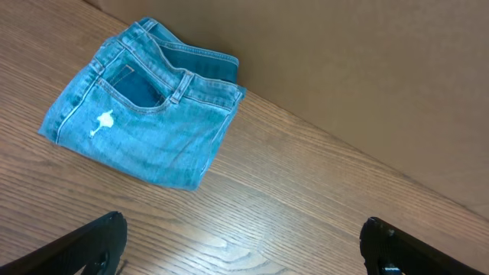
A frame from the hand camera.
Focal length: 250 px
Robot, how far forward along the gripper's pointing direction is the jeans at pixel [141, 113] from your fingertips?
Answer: 25.0 centimetres or so.
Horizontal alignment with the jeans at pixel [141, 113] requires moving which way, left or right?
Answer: Going by the photo, left.
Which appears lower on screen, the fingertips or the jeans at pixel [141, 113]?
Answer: The fingertips are lower in the picture.
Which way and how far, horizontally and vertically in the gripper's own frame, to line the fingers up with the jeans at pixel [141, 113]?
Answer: Move the gripper 14.2 centimetres to the left and 4.7 centimetres down.
